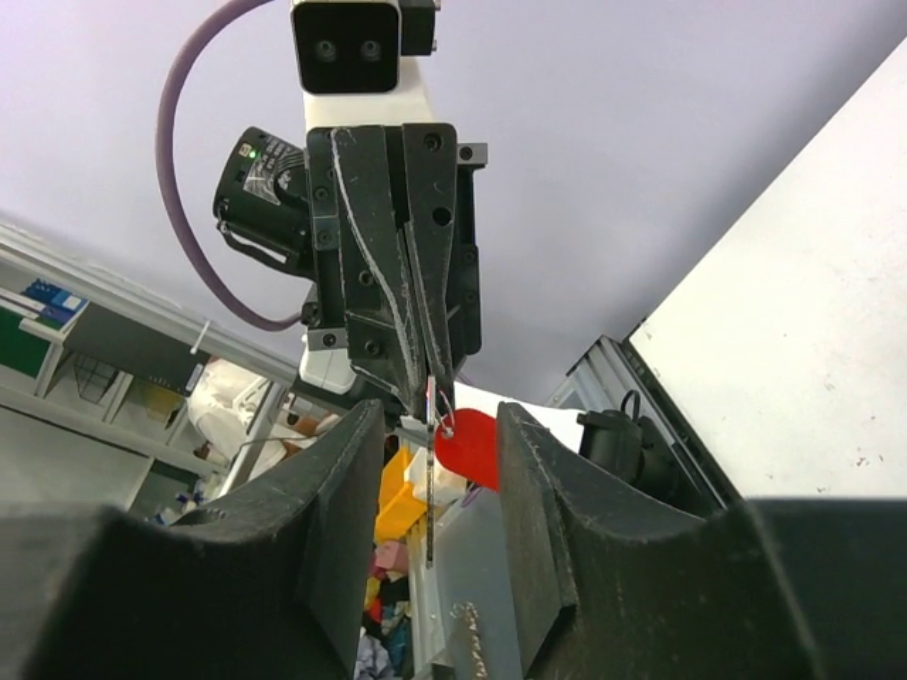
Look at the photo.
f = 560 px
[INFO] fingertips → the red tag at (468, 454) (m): 0.035
